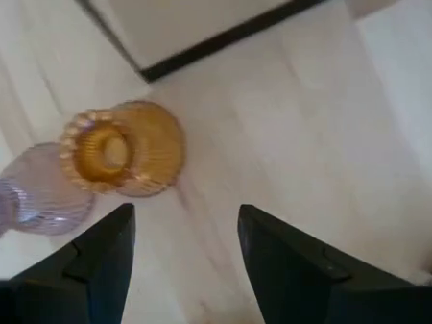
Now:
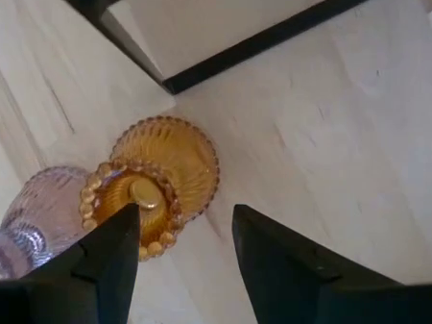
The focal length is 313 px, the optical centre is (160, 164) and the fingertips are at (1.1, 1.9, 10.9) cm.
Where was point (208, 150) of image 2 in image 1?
[176, 130]
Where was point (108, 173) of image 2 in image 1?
[83, 123]
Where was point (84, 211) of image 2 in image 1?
[60, 153]
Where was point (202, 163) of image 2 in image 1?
[170, 140]
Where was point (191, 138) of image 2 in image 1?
[162, 117]
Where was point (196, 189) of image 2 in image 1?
[164, 160]
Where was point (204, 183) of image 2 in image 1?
[171, 156]
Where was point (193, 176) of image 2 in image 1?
[162, 149]
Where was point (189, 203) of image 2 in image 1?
[155, 167]
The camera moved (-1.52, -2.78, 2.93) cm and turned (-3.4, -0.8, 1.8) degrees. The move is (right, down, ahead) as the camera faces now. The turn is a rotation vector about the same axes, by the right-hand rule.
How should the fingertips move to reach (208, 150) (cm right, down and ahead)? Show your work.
Match in image 1: (176, 130)
Lens distortion: small
With the camera's turn undone = (176, 130) rotated by (3.4, 0.8, -1.8) degrees = (179, 110)
Parallax in y = 110 - 150 = -40 px
Pixels from centre = 110 - 164 = -54 px
Depth = (focal length · move down - pixels from centre · move ahead) / parallax = (313 · (-2.78) - (-54) · 2.93) / (-40) = (-870.14 - (-158.22)) / (-40) = -711.92 / (-40) = 17.8 cm
Right of the camera = (x - centre x) · depth / focal length = (208 - 160) · 17.8 / 313 = 2.7 cm
Down from the camera = (y - centre y) · depth / focal length = (150 - 164) · 17.8 / 313 = -0.8 cm
Offset = (right, down, depth) - fingertips = (2.7, -0.8, 17.8) - (1.1, 1.9, 10.9) = (1.6, -2.7, 6.9) cm
Between the fingers? no
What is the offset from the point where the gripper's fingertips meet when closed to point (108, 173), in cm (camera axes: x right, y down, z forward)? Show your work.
Match in image 1: (83, 123)
Lens distortion: small
With the camera's turn undone = (83, 123) rotated by (3.4, 0.8, -1.8) degrees = (85, 107)
Parallax in y = 107 - 173 = -66 px
Pixels from centre = 107 - 164 = -57 px
Depth = (focal length · move down - pixels from centre · move ahead) / parallax = (313 · (-2.78) - (-57) · 2.93) / (-66) = (-870.14 - (-167.01)) / (-66) = -703.13 / (-66) = 10.7 cm
Right of the camera = (x - centre x) · depth / focal length = (108 - 160) · 10.7 / 313 = -1.8 cm
Down from the camera = (y - centre y) · depth / focal length = (173 - 164) · 10.7 / 313 = 0.3 cm
Offset = (right, down, depth) - fingertips = (-1.8, 0.3, 10.7) - (1.1, 1.9, 10.9) = (-2.9, -1.6, -0.2) cm
Between the fingers? maybe
